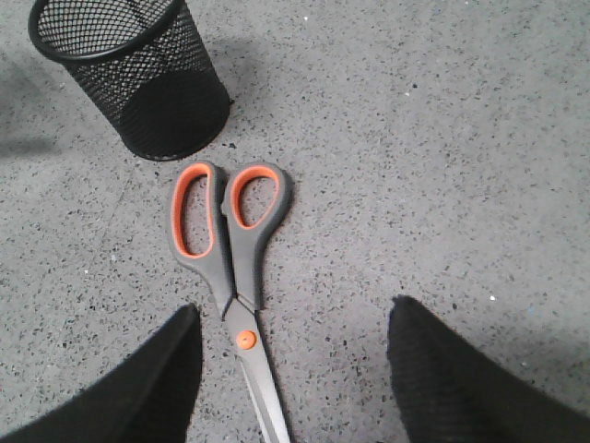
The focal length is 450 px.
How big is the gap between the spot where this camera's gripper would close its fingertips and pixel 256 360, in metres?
0.125

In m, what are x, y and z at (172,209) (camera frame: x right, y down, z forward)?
(-0.078, -0.001, 0.279)

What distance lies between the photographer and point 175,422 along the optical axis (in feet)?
0.300

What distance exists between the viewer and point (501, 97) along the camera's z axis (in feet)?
0.944

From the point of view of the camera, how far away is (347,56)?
12.95 inches

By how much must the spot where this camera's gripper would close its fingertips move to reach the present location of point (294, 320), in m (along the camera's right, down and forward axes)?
(-0.003, 0.027, 0.126)

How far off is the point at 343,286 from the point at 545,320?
9.9 centimetres

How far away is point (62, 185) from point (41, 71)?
0.414 feet

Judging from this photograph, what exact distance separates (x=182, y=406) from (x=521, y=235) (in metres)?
0.208

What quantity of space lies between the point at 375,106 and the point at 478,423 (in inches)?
10.14

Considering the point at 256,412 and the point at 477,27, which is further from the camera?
the point at 477,27

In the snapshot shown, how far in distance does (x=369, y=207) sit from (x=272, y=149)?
79mm

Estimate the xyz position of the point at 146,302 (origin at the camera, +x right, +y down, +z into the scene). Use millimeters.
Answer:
(-89, 52, 263)

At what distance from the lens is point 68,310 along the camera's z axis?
0.882 ft

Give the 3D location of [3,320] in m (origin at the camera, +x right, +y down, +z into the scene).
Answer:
(-0.177, 0.065, 0.273)

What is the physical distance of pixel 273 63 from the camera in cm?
33.9

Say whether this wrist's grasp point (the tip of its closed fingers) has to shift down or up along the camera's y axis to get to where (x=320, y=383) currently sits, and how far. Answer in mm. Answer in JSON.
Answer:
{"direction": "down", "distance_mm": 53}

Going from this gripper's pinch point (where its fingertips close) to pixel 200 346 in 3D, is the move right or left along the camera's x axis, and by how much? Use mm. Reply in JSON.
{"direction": "left", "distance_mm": 25}

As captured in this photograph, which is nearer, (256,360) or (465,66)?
(256,360)

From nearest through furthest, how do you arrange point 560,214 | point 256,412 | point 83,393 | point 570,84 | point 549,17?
point 83,393, point 256,412, point 560,214, point 570,84, point 549,17

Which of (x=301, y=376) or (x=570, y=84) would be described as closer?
(x=301, y=376)

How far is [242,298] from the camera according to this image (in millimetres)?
248

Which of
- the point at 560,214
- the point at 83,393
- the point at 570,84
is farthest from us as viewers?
the point at 570,84

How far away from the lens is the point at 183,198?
0.294m

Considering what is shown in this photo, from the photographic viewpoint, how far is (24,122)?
353mm

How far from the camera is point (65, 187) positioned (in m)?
0.314

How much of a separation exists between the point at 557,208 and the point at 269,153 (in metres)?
0.172
